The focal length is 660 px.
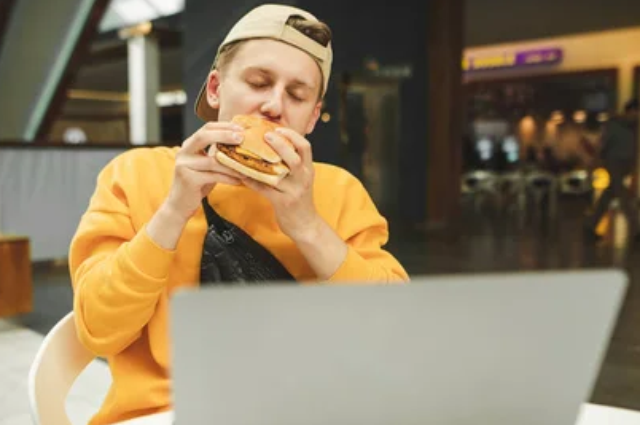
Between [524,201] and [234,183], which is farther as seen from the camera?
[524,201]

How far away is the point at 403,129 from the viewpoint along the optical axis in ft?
32.6

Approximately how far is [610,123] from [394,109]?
9.45 m

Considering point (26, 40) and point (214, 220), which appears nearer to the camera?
point (214, 220)

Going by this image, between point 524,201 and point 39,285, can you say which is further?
point 524,201

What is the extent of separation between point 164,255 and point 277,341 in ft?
1.77

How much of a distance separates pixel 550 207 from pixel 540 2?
410 cm

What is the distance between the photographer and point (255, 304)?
1.35 ft

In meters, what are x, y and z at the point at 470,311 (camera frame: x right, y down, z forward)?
(0.11, 0.07, 0.46)

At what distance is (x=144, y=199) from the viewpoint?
3.64ft

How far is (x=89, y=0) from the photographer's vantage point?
8152 mm

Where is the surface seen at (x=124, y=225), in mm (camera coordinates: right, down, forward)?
(-318, 21, 1074)

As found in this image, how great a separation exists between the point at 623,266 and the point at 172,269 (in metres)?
6.29

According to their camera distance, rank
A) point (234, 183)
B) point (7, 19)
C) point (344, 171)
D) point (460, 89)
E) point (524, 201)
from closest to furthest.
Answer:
point (234, 183), point (344, 171), point (7, 19), point (460, 89), point (524, 201)

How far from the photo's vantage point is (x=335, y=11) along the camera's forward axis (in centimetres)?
836

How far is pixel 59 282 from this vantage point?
19.5 feet

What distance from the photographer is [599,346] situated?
0.52 m

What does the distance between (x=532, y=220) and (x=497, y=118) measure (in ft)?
33.3

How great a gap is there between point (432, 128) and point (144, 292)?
966cm

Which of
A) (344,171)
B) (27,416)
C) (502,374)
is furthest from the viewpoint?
(27,416)

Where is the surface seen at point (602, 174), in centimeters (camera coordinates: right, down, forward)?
(365, -49, 847)

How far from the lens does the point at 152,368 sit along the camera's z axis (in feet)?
3.48

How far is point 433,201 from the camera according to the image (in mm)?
10295
